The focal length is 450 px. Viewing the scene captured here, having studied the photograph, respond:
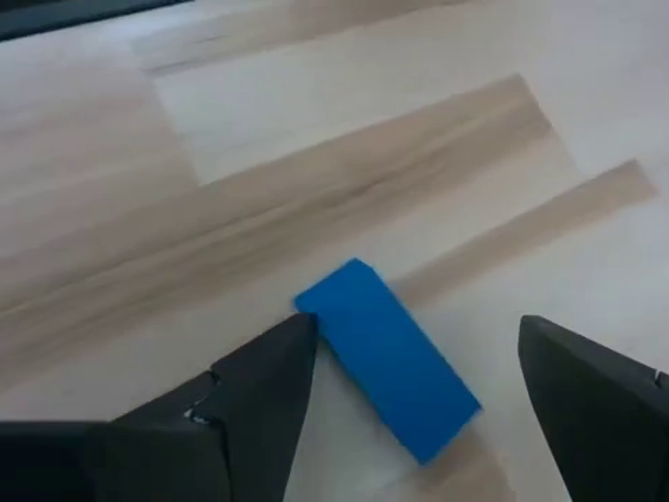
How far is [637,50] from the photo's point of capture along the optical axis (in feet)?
0.537

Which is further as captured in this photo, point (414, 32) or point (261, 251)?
point (414, 32)

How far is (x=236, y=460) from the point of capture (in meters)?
0.063

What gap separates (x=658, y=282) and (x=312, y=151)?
0.118m

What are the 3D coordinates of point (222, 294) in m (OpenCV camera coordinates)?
(-0.027, 0.011, 0.113)

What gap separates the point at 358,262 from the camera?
0.389 ft

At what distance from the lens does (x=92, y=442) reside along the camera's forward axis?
0.036 metres

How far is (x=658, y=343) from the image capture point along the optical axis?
131mm

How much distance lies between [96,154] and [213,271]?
0.135 feet

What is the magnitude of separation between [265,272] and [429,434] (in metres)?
0.057

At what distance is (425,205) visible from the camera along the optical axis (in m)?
0.130

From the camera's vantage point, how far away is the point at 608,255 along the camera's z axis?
0.136 metres

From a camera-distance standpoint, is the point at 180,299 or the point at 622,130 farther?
the point at 622,130

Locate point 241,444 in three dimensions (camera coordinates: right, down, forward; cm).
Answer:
(-1.3, 2.7, 6.4)

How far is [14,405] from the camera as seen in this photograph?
3.94 inches

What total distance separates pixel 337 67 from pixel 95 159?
0.234 feet

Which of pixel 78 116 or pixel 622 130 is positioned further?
pixel 622 130

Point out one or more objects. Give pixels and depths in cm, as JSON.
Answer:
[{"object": "blue block", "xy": [388, 357], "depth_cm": 11.2}]
